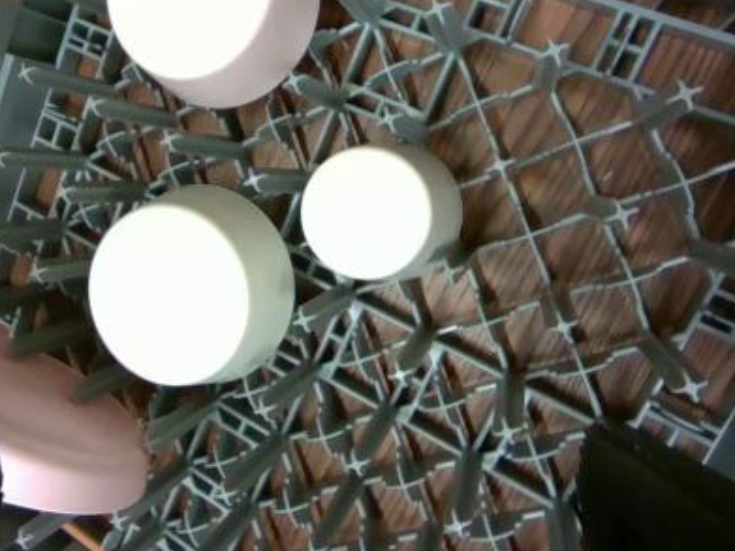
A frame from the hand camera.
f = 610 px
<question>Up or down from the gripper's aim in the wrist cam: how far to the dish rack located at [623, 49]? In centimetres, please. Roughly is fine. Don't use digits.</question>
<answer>Up by two centimetres.</answer>
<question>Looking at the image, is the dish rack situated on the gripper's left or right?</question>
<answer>Right.</answer>
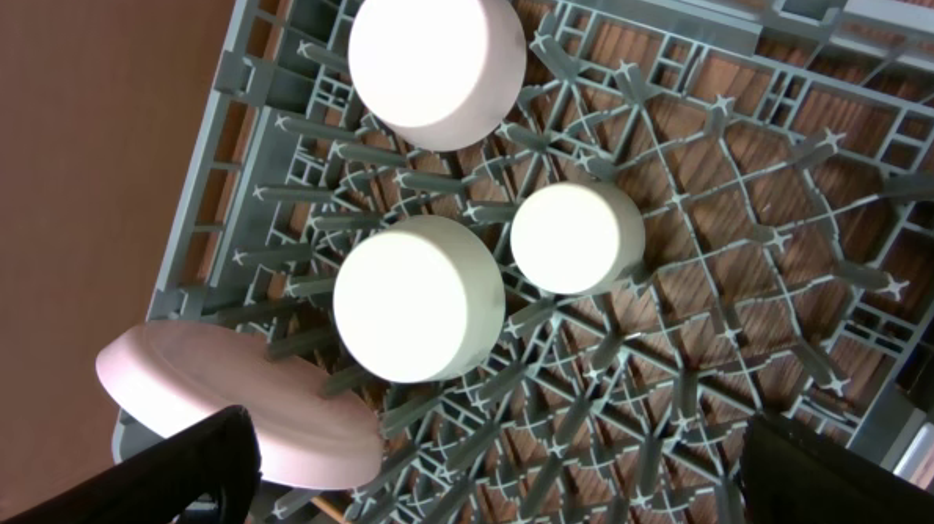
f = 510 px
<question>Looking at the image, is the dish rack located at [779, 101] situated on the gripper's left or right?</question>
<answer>Right.</answer>
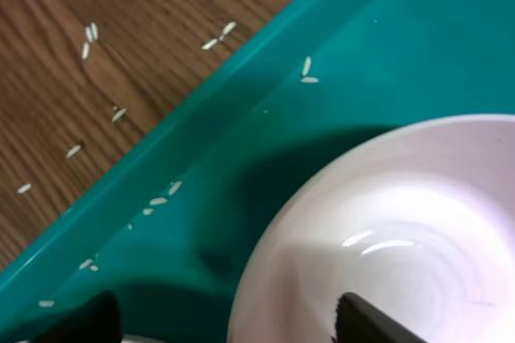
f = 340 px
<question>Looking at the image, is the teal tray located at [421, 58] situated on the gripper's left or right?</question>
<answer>Right.</answer>
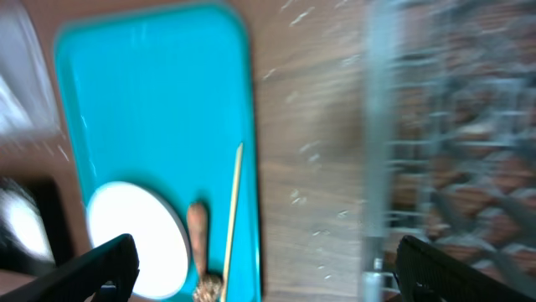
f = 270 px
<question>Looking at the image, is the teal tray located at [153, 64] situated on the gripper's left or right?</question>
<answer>Left.</answer>
